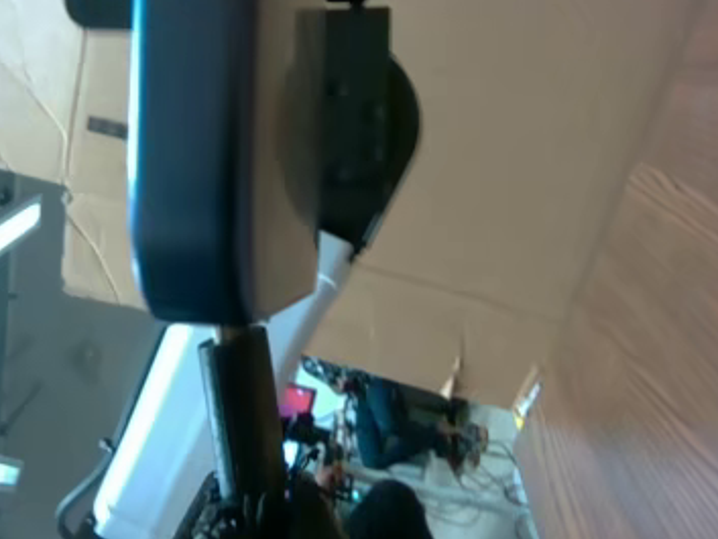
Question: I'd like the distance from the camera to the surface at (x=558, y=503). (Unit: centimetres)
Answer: 75.9 centimetres.

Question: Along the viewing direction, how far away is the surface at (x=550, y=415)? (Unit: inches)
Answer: 32.9 inches.

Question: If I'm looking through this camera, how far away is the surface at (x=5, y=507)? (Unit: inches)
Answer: 182.7 inches.

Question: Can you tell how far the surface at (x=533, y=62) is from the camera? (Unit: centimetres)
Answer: 76.5 centimetres.

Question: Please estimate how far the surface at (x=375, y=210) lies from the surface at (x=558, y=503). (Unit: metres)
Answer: 0.632 metres.

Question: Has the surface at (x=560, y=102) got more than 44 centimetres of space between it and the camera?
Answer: Yes.

